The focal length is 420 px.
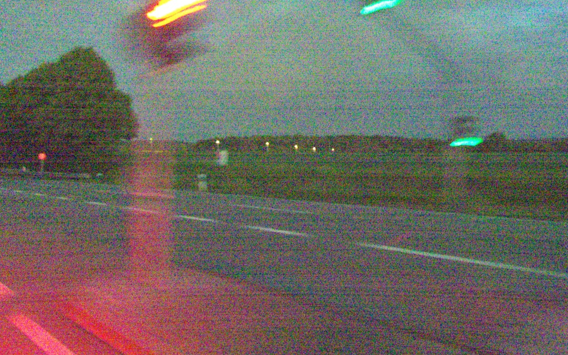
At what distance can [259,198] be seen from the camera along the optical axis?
19442 millimetres

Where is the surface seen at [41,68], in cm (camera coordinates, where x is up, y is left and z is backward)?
(1163, 2638, -4663)

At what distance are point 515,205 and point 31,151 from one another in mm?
59587

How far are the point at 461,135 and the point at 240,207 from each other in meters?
8.35

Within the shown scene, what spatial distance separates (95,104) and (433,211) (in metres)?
36.3

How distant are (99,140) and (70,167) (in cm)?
583

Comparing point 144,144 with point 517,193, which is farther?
point 517,193

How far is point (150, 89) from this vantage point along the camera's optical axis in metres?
4.42

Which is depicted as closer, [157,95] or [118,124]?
[157,95]

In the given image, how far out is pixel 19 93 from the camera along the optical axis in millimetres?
54065

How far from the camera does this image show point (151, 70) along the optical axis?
14.5 feet

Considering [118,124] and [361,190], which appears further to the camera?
[118,124]

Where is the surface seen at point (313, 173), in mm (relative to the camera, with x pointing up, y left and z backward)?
(234, -1807, -25234)

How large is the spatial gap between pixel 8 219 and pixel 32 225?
1530 millimetres

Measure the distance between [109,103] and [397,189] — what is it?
117 ft

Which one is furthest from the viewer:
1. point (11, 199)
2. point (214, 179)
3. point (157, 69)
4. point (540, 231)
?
point (214, 179)

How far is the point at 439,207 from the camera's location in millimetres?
16100

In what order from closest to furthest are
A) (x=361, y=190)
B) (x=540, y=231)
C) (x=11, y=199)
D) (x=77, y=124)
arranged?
(x=540, y=231), (x=11, y=199), (x=361, y=190), (x=77, y=124)

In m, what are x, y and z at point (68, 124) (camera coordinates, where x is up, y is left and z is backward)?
(4.85, 20.11, -40.16)

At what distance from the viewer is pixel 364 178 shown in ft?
73.6

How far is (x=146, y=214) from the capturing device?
12.0 metres

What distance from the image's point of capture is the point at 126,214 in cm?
1200

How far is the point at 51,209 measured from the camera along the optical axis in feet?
42.9
